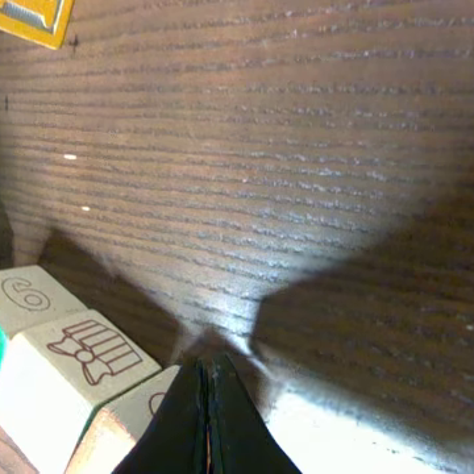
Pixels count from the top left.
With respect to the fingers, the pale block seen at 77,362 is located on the left.
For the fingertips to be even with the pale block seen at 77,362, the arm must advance 14 mm.
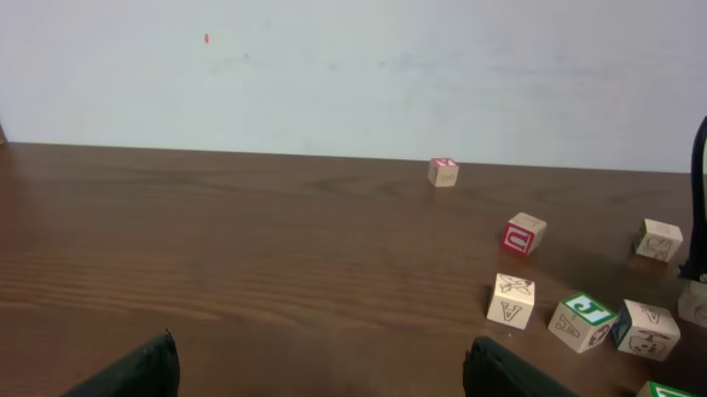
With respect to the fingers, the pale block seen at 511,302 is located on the right.
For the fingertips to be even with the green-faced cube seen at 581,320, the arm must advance 157 mm.
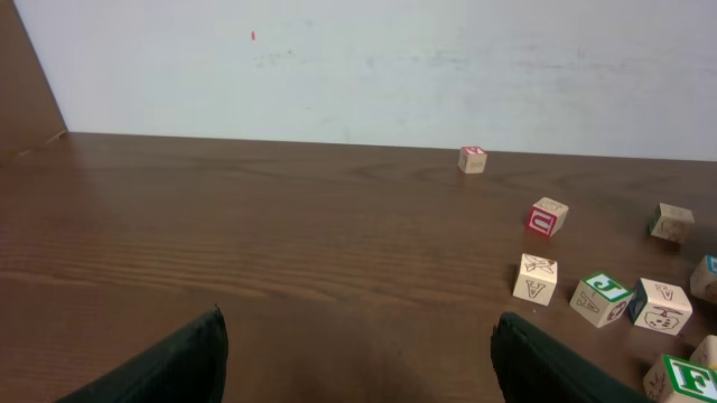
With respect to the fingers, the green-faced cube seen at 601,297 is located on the right.
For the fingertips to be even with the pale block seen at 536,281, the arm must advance 178 mm.
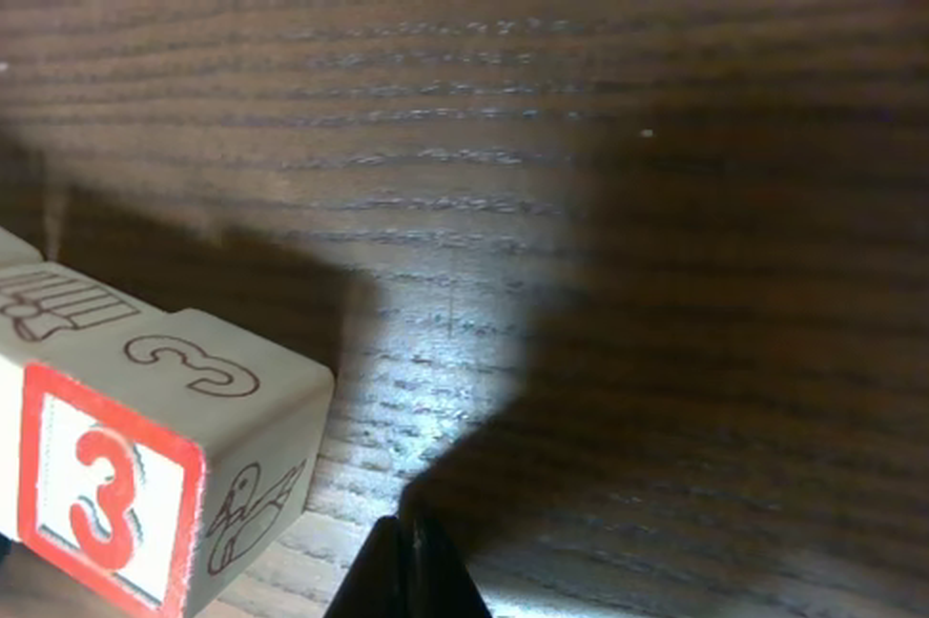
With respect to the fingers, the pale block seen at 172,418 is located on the left.
